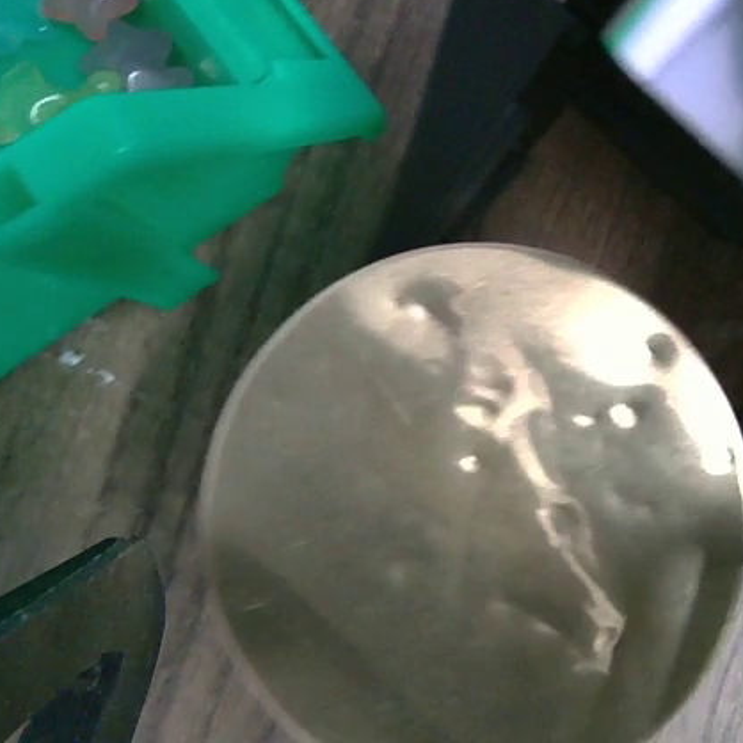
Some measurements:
(1) For the fingers to point straight at the green plastic bin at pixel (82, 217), how much horizontal and vertical travel is needed? Use a full sentence.
Solution: To face the green plastic bin head-on, the hand should translate 59 mm left and 43 mm up.
(2) Estimate how much forward motion is left before the fingertips draw even with the tan round lid. Use a full sentence.
Solution: The approach depth from the fingertips to the tan round lid is about 12 mm.
(3) How far in the gripper's pointing direction does the green plastic bin lie beyond the fingertips? Use a full sentence.
Solution: The gripper's remaining advance to be level with the green plastic bin is 27 mm.
(4) alignment move for the tan round lid? Use a full sentence.
Solution: Centering the claw on the tan round lid means moving it 1 mm left and 5 mm up.
